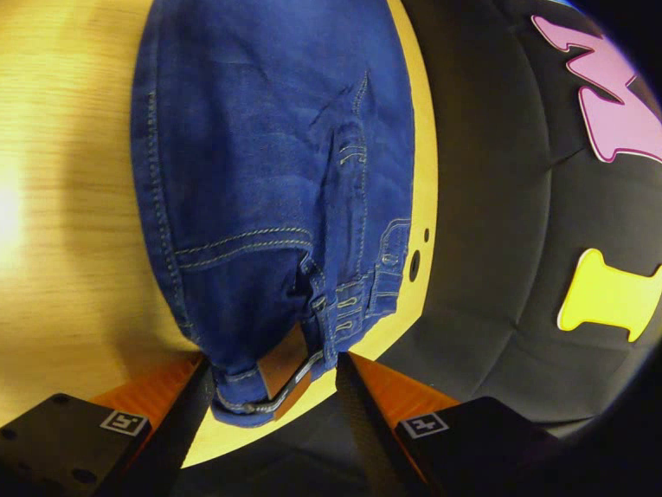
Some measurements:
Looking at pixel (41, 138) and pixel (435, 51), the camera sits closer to pixel (41, 138).
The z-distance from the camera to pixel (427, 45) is 50 centimeters.
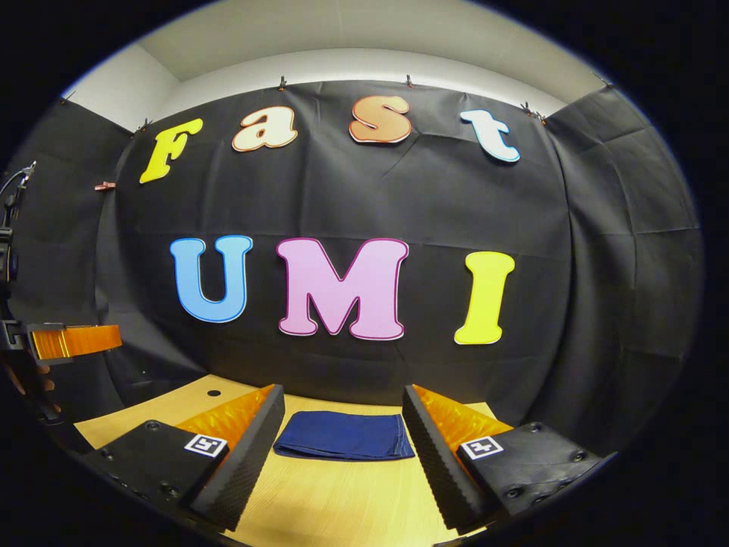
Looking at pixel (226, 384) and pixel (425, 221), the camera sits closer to pixel (425, 221).
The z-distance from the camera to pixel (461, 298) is 67 centimeters.
